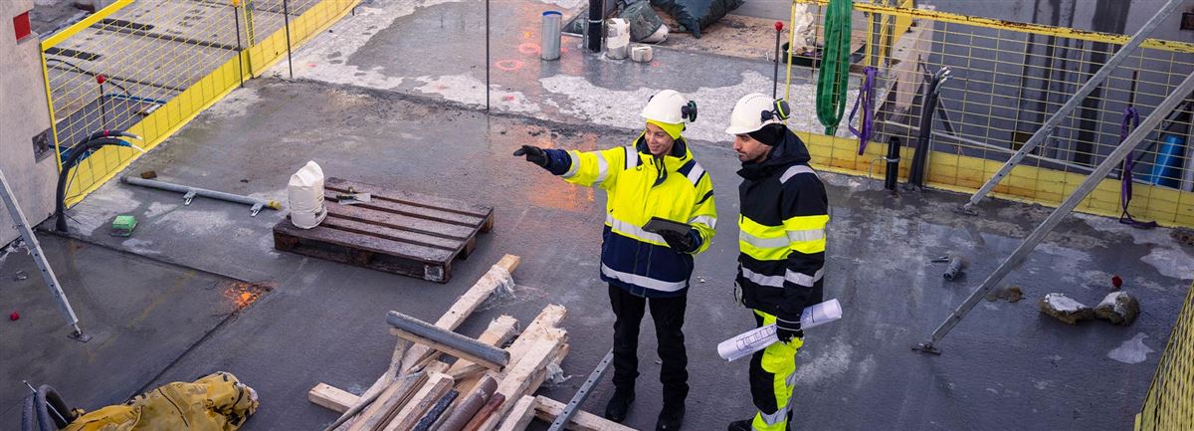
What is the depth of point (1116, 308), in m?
8.586
